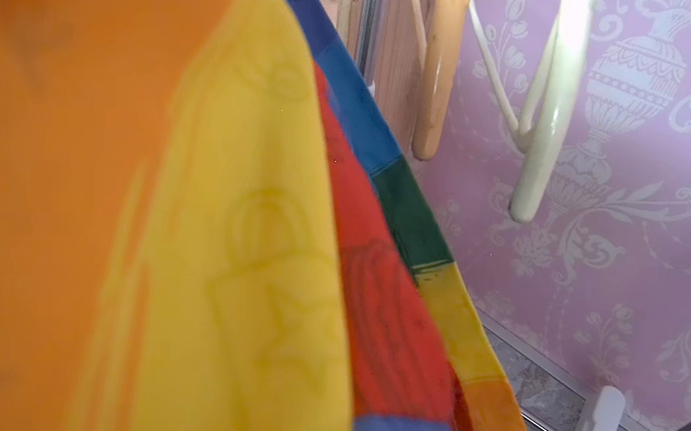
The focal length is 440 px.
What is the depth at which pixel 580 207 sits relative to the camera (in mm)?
622

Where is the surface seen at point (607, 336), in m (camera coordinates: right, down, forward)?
(0.365, 0.165, 0.674)

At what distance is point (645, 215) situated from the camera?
57.6cm

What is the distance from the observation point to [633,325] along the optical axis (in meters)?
0.64

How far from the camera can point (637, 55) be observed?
0.52m

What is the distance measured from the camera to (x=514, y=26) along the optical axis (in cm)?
58.4

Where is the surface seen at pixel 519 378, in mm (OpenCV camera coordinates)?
(262, 237, 707)

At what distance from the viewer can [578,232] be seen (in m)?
0.64

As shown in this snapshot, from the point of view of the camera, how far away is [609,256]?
625 millimetres

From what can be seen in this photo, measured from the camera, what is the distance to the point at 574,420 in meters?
0.67

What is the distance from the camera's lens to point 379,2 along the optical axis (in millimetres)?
375

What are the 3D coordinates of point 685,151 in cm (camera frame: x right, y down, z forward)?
(34.8, -5.8, 52.7)
